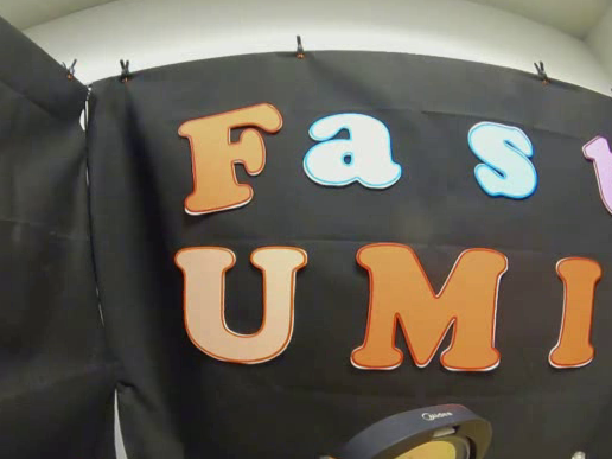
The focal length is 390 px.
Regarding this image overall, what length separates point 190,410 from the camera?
36.41 inches

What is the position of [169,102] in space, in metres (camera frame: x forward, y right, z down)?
(1.056, -0.388, -0.461)

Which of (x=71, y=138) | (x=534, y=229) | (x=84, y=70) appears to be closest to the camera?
(x=534, y=229)

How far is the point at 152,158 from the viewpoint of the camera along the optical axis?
1013 millimetres

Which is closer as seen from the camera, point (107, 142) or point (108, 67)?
point (107, 142)

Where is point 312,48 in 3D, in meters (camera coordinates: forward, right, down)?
(1.080, 0.055, -0.656)

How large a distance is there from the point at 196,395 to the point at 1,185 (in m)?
0.795

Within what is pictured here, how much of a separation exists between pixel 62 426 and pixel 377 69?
1318 mm

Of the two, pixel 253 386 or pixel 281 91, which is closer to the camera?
pixel 253 386

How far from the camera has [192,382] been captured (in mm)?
920

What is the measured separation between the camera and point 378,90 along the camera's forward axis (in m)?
0.976

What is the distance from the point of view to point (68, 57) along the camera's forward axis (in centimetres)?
117.2

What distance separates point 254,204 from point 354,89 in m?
0.463

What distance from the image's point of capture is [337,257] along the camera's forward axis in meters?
0.881

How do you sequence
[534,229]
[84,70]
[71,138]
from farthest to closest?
[84,70], [71,138], [534,229]

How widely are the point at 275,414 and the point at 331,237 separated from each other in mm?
514

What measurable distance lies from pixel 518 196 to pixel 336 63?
0.631 metres

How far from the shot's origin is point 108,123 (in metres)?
1.044

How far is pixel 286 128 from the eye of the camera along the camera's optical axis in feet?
3.223

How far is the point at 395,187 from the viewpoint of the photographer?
903mm

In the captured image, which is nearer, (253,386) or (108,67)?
(253,386)

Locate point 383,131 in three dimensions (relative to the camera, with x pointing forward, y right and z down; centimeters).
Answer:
(94.2, 20.7, -29.2)

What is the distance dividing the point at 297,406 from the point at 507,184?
2.697 ft
